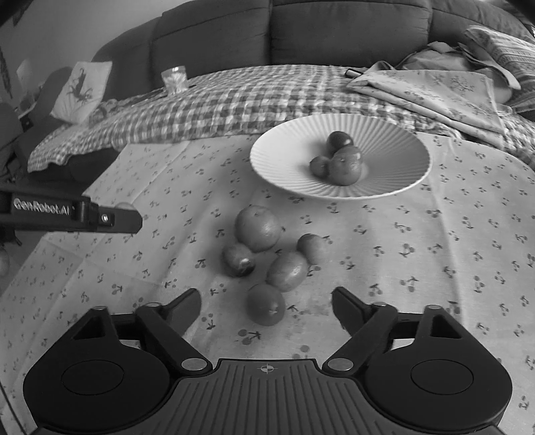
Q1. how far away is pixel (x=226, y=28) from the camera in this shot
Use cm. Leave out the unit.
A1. 74.5

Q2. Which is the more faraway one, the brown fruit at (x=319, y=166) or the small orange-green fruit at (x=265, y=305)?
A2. brown fruit

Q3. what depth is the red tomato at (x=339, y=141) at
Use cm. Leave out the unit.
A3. 29.9

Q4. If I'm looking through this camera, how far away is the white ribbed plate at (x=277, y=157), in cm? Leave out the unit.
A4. 30.6

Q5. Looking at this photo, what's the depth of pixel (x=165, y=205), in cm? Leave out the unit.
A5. 32.1

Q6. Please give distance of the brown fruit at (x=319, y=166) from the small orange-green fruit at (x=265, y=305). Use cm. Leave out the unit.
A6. 17.8

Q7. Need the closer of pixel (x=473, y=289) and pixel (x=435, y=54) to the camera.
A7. pixel (x=473, y=289)

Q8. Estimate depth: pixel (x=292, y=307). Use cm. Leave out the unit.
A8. 18.7

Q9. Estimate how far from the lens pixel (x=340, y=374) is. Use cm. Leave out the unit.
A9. 5.3

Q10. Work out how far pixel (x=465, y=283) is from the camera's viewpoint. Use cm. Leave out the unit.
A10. 16.4

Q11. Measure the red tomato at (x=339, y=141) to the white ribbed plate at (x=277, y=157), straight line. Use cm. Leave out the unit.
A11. 8.2

